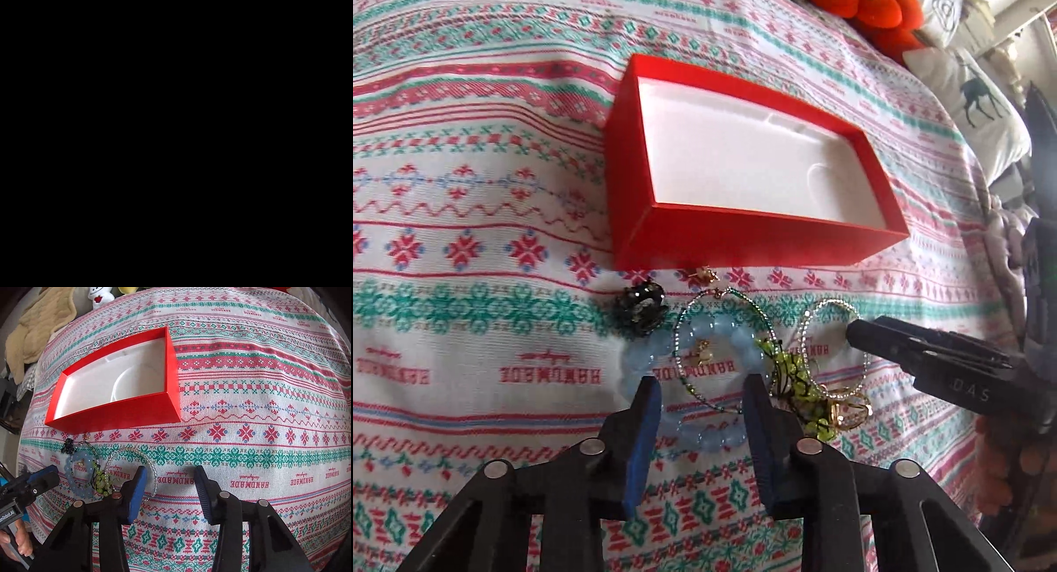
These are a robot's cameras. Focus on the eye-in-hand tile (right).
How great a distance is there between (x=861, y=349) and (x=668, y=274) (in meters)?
0.135

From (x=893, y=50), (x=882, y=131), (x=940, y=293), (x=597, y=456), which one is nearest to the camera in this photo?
(x=597, y=456)

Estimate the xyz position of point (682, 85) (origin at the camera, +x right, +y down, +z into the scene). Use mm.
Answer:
(-12, -119, 154)

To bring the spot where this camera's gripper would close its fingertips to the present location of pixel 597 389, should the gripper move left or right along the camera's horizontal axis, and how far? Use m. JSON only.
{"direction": "left", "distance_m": 0.045}

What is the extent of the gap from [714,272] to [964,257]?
443 mm

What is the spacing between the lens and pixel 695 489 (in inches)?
5.18

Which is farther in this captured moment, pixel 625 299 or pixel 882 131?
pixel 882 131

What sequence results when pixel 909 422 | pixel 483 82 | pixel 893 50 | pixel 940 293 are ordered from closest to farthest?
pixel 483 82, pixel 909 422, pixel 940 293, pixel 893 50

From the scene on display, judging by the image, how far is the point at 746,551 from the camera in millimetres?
126

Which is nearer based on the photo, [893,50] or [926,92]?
[926,92]

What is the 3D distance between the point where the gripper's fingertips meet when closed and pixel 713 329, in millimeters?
40

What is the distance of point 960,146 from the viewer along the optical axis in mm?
381

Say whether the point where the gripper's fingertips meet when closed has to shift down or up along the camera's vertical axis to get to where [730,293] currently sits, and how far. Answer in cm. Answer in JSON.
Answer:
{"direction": "up", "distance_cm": 3.6}

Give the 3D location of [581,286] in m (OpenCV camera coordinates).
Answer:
(-0.053, -0.004, 0.131)

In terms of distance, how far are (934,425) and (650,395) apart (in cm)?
29.4

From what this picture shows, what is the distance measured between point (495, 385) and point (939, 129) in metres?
0.647

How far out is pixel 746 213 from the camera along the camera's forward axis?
0.125m

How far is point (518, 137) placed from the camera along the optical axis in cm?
12.9

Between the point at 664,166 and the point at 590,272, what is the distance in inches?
2.33

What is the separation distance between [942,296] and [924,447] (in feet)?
0.614

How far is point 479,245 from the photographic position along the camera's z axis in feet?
0.364

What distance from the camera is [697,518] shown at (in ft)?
0.413

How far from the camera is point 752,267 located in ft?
0.621

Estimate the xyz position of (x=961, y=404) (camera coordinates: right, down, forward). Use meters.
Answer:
(0.129, 0.054, 0.116)

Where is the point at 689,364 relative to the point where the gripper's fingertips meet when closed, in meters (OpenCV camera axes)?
(-0.007, -0.001, 0.023)

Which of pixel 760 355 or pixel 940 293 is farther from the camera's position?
pixel 940 293

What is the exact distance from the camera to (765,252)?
0.565 ft
